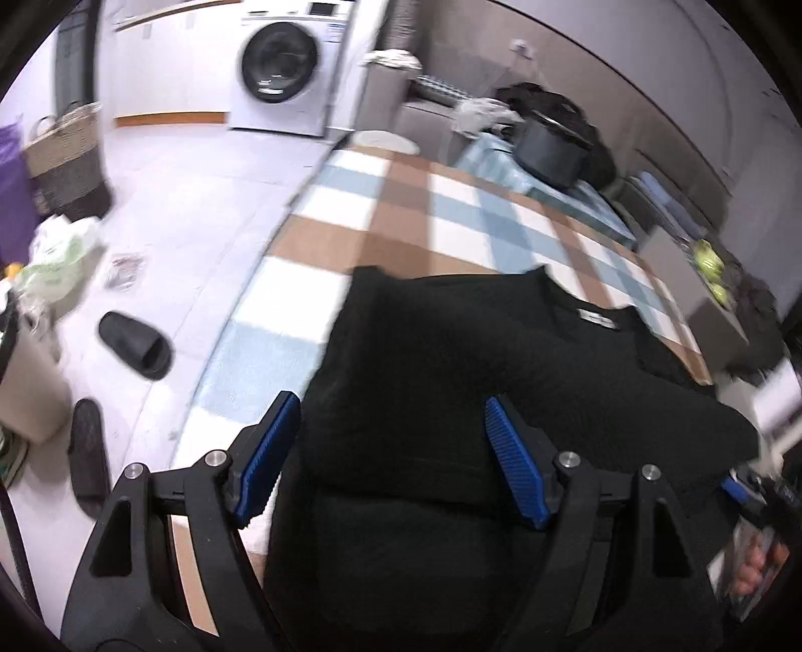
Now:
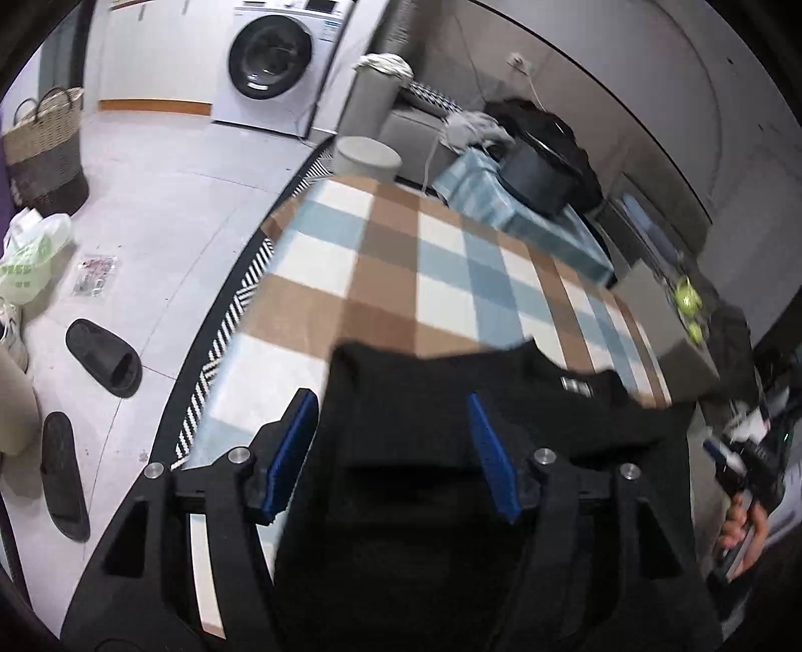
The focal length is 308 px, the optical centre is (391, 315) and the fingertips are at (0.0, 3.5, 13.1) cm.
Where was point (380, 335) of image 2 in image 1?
[396, 262]
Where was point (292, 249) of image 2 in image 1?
[314, 197]
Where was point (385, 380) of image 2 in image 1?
[397, 303]
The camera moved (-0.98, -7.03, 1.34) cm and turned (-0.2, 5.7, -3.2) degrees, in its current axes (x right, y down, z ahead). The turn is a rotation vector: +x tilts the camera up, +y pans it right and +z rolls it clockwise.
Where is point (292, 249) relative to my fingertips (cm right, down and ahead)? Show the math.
Match in image 1: (314, 197)
Lens distortion: too large to triangulate
Depth by eye ≈ 29.4 cm
Right of the camera ≈ -9.9 cm
Down from the camera ≈ -6.6 cm
Offset = (right, down, depth) - fingertips = (-9.9, -6.6, 29.4) - (0.0, 3.5, 13.1) = (-9.9, -10.1, 16.3) cm
If I closed now, would that point be between the fingertips? no
